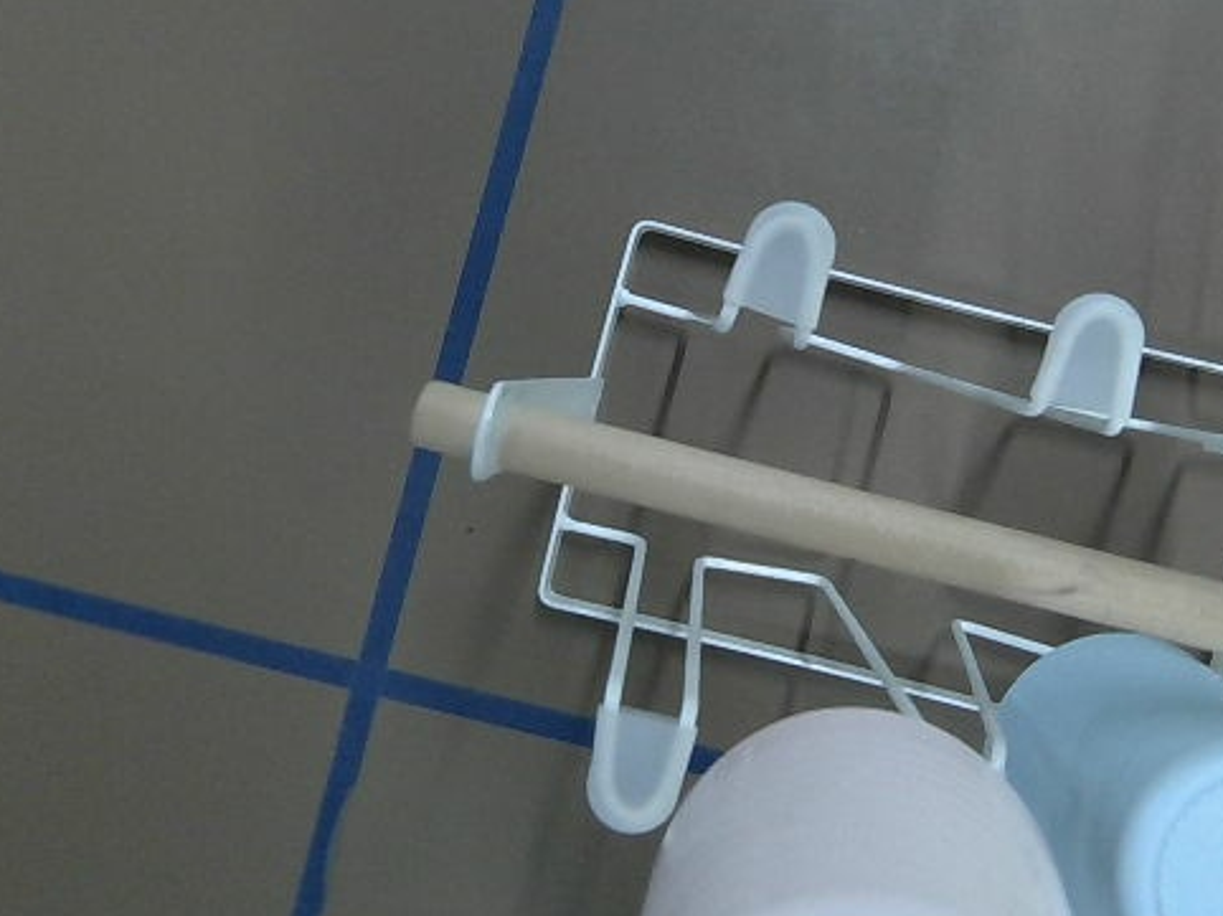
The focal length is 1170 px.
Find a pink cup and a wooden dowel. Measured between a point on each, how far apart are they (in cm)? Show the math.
Pink cup: at (856, 866), depth: about 14.4 cm
Wooden dowel: at (957, 549), depth: about 22.7 cm
Gap across the image: about 3.7 cm
Depth gap = 22.7 - 14.4 = 8.3 cm
Distance = sqrt(gap across the image^2 + depth gap^2) = sqrt(3.7^2 + 8.3^2) = 9.1 cm
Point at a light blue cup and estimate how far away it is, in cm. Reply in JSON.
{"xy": [1198, 815], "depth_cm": 23.9}
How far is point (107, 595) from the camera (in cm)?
39.8
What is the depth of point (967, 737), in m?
0.398
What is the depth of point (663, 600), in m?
0.397
